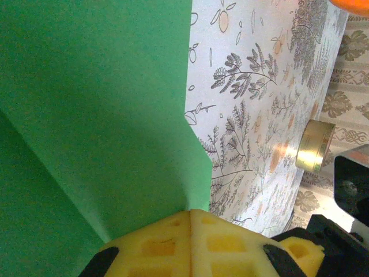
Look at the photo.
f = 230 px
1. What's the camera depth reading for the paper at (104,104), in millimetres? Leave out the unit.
58
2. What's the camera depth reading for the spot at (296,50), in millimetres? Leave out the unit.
225
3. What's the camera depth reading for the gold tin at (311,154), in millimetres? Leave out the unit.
391
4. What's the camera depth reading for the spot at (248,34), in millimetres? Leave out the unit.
131
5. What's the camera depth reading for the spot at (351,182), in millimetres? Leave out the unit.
136
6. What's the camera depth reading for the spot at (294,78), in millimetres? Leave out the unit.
245
